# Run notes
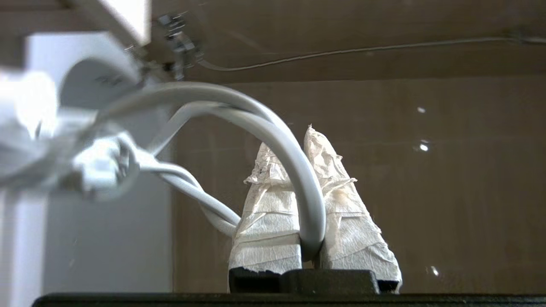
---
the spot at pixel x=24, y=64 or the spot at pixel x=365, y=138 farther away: The spot at pixel x=365, y=138.
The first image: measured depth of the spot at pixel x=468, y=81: 100.3 centimetres.
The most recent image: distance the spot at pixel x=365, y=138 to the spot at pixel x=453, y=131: 32.0 centimetres.
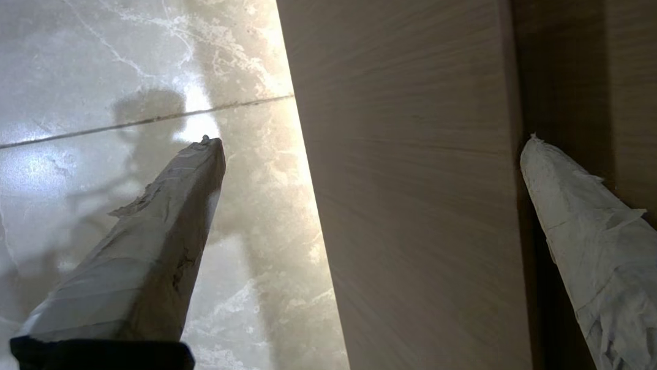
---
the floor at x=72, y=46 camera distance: 45.7 centimetres.
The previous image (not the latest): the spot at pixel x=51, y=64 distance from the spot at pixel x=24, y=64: 4.4 centimetres.
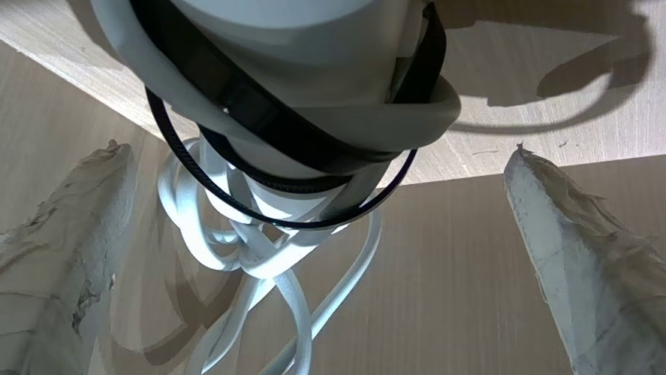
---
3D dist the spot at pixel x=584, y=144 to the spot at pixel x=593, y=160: 1.1 centimetres.
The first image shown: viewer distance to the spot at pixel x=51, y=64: 54.3 centimetres.
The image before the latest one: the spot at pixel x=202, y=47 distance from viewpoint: 49.9 centimetres.
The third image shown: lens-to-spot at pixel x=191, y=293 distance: 18.8 centimetres.
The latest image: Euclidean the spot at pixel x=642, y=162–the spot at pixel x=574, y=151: 2.1 centimetres.
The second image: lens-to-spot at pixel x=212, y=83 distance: 50.8 centimetres.
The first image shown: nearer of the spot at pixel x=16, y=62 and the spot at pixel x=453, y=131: The spot at pixel x=16, y=62.
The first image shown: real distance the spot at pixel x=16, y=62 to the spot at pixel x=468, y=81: 127.9 centimetres.
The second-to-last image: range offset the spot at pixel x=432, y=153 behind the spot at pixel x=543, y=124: 4.0 centimetres.
